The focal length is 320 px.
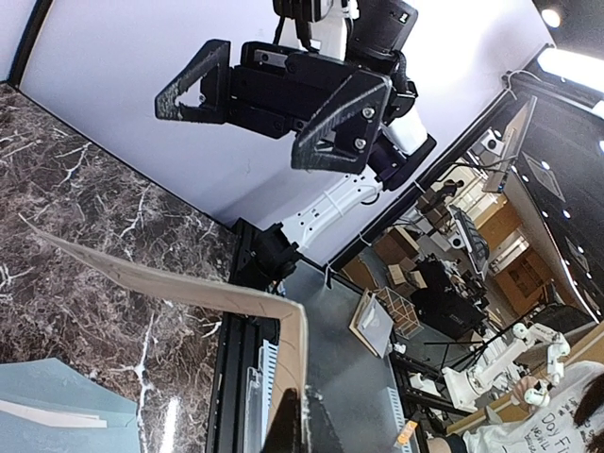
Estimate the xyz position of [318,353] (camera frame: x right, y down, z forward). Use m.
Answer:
(0.051, 0.263, 0.645)

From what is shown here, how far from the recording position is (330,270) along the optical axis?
90.1cm

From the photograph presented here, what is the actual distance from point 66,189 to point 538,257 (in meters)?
6.610

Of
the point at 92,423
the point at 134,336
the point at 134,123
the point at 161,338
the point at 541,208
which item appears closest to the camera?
the point at 92,423

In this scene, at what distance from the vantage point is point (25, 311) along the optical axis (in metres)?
0.302

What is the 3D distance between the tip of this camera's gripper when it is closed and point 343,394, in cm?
58.7

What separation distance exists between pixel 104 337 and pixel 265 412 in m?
0.394

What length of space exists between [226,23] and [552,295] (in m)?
3.036

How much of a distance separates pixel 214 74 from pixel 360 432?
639 millimetres

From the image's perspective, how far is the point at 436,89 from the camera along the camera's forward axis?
0.641m

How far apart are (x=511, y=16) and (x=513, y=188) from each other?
19.934 ft

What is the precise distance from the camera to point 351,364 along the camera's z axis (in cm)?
68.7

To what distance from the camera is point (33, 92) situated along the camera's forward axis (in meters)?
0.588

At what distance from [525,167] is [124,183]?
629.7 centimetres

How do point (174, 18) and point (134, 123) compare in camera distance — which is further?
point (134, 123)

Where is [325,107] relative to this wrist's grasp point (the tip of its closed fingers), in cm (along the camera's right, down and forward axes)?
(1.4, -11.7, 6.9)

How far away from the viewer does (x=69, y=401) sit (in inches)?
10.62

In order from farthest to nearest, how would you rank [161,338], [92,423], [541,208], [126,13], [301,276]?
[541,208], [301,276], [126,13], [161,338], [92,423]

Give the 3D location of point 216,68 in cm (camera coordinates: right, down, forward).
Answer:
(-5.5, -11.2, 20.6)

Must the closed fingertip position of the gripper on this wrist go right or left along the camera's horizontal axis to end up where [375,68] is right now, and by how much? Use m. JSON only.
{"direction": "right", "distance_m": 0.074}

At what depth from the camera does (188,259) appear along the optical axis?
59.1 cm

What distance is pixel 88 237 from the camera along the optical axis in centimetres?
45.4

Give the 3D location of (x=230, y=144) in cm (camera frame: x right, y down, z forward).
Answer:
(-14.4, -18.8, 71.1)

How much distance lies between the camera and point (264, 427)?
6.9 centimetres

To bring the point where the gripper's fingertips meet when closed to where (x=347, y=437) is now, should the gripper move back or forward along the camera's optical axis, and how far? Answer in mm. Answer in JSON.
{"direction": "back", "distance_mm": 29}

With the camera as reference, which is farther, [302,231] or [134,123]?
[134,123]
